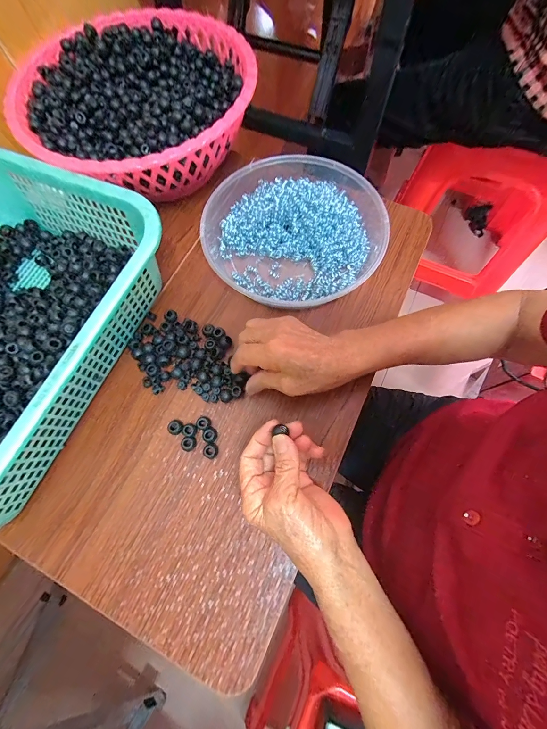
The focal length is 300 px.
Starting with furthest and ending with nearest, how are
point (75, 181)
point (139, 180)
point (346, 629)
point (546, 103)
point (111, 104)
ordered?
point (546, 103) > point (111, 104) > point (139, 180) > point (75, 181) > point (346, 629)

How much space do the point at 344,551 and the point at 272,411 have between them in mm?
151

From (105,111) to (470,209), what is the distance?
4.138ft

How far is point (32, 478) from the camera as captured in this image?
0.966 ft

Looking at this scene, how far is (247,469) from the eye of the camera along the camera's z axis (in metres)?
0.26

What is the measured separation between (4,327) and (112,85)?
1.177ft

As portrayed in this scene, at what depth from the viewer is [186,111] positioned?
36.4cm

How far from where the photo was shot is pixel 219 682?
257 mm

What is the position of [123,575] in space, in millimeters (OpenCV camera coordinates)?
(-146, 205, 287)

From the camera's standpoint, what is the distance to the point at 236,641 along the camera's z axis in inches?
10.51

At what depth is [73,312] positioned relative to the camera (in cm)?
31.6

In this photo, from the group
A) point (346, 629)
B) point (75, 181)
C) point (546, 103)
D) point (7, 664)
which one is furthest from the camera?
point (7, 664)

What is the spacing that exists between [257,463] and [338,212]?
1.005ft

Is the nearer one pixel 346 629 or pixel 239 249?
pixel 346 629

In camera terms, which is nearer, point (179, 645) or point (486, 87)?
point (179, 645)

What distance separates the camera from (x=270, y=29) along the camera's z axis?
139.7cm

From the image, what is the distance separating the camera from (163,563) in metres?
0.29

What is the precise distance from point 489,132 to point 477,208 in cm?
72.9

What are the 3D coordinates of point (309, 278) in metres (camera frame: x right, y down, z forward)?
(0.045, -0.110, 0.377)

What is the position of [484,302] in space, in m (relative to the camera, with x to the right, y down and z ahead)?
(0.219, -0.064, 0.308)

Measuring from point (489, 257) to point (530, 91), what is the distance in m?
0.76

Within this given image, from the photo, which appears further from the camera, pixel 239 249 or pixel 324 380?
pixel 239 249

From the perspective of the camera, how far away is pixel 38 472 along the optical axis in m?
0.30
